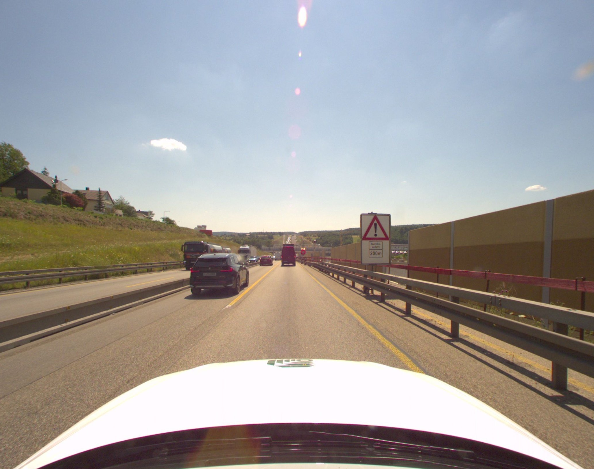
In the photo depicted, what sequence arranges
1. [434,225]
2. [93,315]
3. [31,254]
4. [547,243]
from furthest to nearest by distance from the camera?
1. [31,254]
2. [434,225]
3. [547,243]
4. [93,315]

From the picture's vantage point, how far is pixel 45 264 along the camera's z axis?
18.7 metres

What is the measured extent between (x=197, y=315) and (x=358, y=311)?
4.15 m

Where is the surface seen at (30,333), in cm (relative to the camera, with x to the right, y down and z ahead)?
(-493, 180, 487)

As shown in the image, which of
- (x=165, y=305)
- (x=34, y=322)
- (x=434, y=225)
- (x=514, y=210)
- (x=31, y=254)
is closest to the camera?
(x=34, y=322)

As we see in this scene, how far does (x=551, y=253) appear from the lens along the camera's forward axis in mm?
8772

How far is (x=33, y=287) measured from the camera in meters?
13.4

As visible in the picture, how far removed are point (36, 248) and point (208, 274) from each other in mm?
28466

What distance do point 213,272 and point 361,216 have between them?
20.0ft

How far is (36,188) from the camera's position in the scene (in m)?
63.2

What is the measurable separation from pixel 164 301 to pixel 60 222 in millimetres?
50643

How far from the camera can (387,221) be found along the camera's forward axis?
11489 mm

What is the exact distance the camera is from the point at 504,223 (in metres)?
10.7

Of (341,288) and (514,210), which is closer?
(514,210)

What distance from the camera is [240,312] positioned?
7244 millimetres

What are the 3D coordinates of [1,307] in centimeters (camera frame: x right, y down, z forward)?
(-944, 228, 845)

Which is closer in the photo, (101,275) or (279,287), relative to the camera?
(279,287)

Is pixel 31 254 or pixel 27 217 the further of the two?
pixel 27 217

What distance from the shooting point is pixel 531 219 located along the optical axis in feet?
31.1

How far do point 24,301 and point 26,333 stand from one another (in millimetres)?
6763

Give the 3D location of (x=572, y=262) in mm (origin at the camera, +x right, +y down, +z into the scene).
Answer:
(7642, 784, 8086)

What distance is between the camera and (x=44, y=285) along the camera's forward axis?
14409 millimetres

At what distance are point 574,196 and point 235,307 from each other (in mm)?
9955
